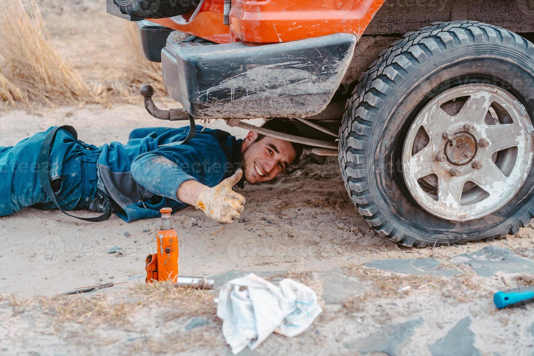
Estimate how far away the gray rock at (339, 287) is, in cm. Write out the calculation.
Endpoints: (321, 287), (365, 287)
Real size ≈ 18.7 cm
Size in pixels = 365 - 321 = 44 px
Focal length ≈ 500 px
Distance = focal length * real size / size in pixels = 500 * 18.7 / 44 = 212.5 cm
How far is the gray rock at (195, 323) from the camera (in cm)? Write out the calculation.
Endpoints: (184, 326), (209, 319)
Real size ≈ 9.5 cm
Size in pixels = sqrt((209 - 184)^2 + (326 - 319)^2) = 26 px
Distance = focal length * real size / size in pixels = 500 * 9.5 / 26 = 182.7 cm
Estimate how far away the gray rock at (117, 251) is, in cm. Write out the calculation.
Endpoints: (107, 252), (124, 252)
Real size ≈ 10.5 cm
Size in pixels = 124 - 107 = 17 px
Distance = focal length * real size / size in pixels = 500 * 10.5 / 17 = 308.8 cm
